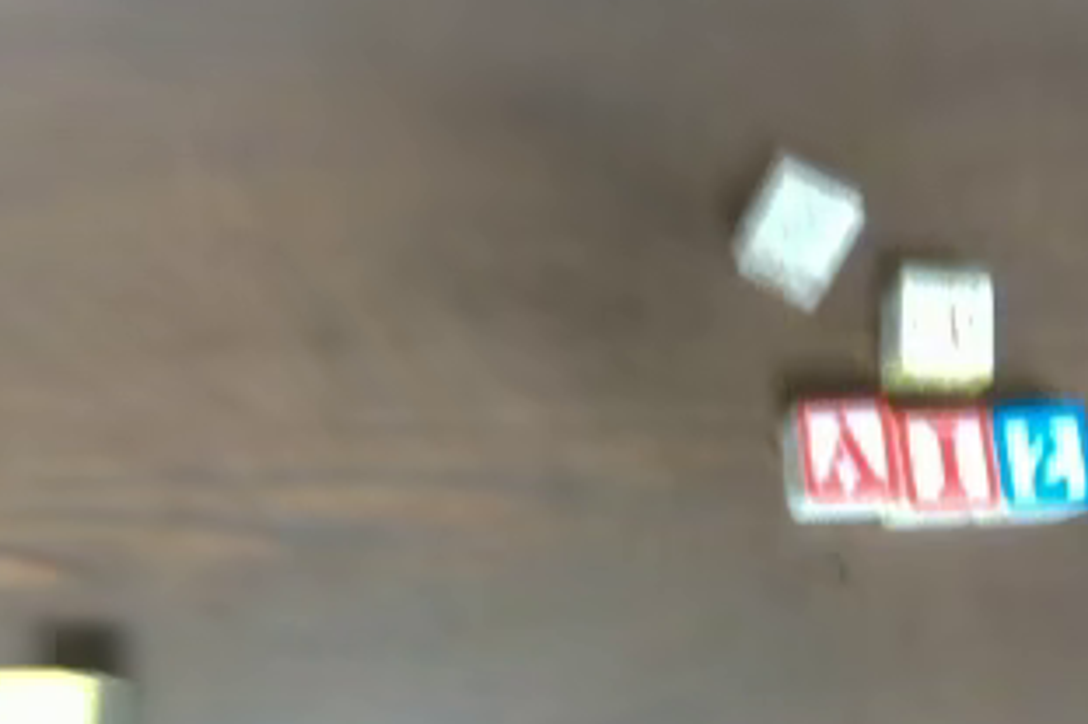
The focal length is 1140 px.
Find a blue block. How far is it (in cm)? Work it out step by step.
Position in the image: (1044, 435)
Edges: (1037, 404), (1056, 514)
Size in the image = √((1056 - 1037)² + (514 - 404)²) = 112 px
True size ≈ 3.5 cm
Distance from the camera = focal length × true size / size in the image = 1140 × 3.5 / 112 = 35.6 cm
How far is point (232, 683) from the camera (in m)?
0.373
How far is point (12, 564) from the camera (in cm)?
38.5
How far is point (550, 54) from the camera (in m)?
0.428
